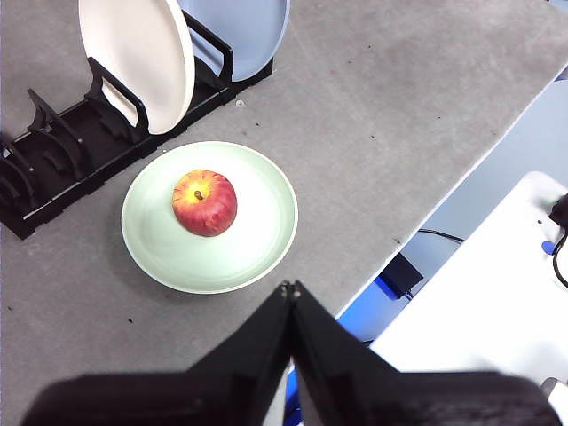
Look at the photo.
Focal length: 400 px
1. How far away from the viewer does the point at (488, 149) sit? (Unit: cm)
58.1 cm
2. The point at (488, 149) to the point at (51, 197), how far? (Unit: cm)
57.3 cm
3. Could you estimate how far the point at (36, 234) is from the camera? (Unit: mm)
462 mm
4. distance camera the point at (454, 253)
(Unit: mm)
500 mm
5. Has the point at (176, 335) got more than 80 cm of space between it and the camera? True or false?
False
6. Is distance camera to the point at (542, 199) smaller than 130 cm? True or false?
True
